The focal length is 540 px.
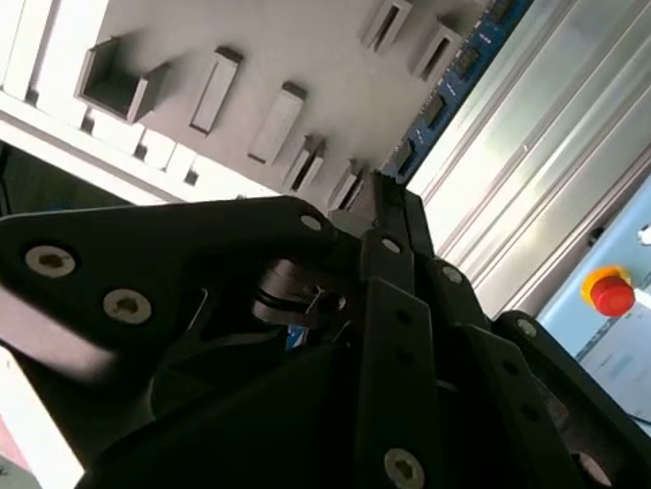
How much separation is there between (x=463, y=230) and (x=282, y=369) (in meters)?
0.35

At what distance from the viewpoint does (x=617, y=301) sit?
36.9cm

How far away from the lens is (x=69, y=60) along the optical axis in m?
0.36

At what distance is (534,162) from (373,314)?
0.33m

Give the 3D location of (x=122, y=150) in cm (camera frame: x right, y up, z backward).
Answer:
(-14.6, 6.8, -39.3)

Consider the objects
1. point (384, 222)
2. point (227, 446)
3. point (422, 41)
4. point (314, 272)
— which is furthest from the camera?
point (422, 41)

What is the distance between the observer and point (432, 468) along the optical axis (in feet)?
0.23

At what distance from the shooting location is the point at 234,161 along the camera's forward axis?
38.5 cm

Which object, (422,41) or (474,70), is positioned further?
(422,41)

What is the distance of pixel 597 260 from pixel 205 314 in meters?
0.35

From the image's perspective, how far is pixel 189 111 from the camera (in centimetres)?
35.7

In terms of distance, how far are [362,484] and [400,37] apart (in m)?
0.32

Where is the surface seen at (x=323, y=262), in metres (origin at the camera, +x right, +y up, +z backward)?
(0.000, -0.004, -0.115)

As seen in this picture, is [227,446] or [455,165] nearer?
[227,446]

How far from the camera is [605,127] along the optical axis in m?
0.37

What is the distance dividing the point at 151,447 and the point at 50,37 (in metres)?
0.37

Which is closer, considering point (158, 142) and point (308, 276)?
point (308, 276)

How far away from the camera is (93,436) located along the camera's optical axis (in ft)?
0.23

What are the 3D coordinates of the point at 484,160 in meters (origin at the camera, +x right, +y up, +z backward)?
(0.115, 0.061, -0.382)

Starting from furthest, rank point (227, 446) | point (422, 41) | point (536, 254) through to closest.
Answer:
point (536, 254) > point (422, 41) > point (227, 446)

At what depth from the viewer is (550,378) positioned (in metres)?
0.11

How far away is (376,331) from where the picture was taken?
0.09m

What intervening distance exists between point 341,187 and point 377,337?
291mm
